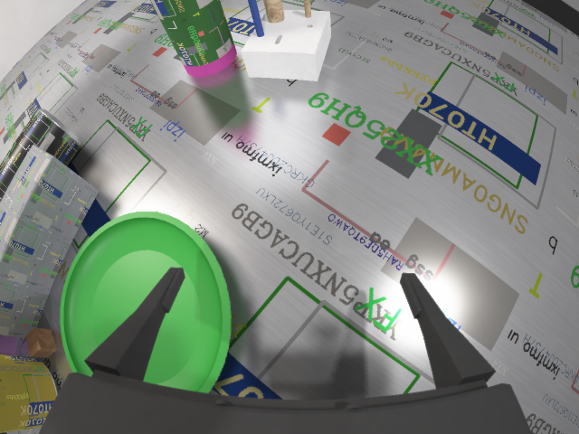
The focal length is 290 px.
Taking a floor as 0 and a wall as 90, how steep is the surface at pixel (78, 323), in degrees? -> 26 degrees
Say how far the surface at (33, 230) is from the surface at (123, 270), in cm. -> 8.8 cm
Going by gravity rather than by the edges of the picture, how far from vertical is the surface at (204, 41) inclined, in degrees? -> 0 degrees
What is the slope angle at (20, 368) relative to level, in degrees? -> 90 degrees
